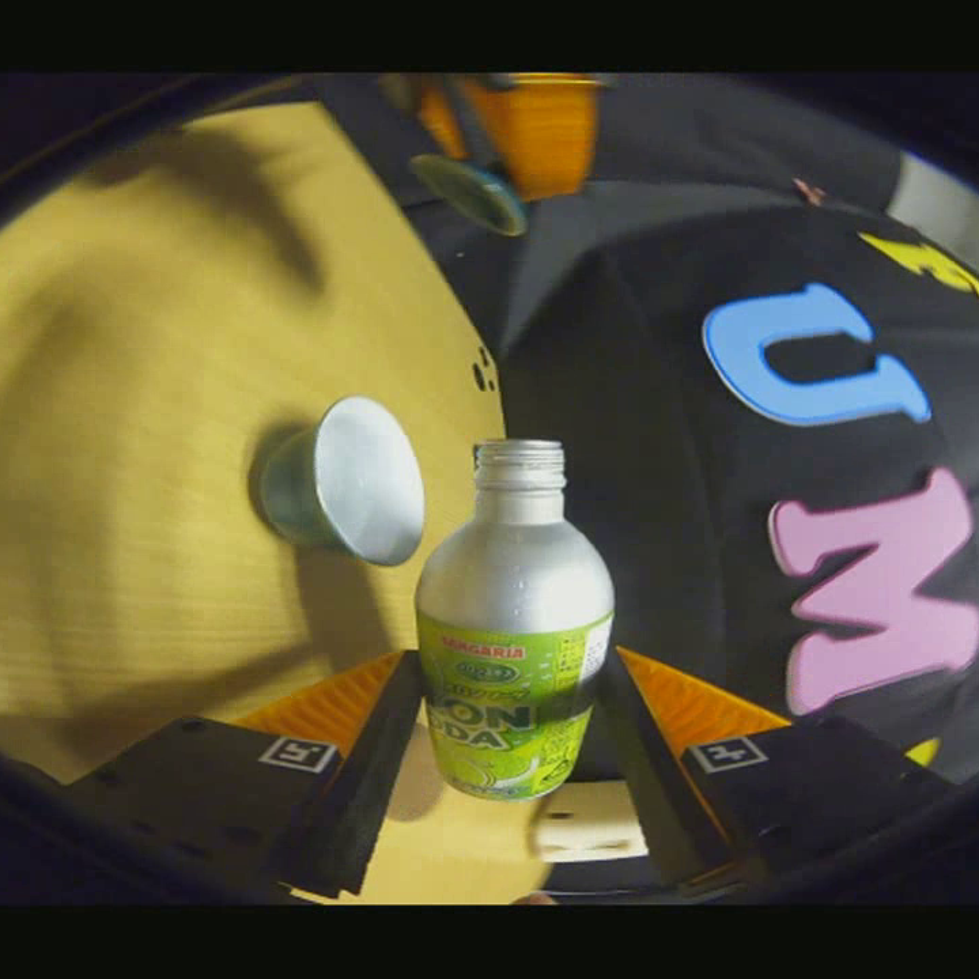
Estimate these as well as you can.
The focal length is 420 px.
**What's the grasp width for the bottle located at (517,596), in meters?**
around 0.06 meters

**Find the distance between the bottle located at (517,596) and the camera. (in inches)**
around 4 inches

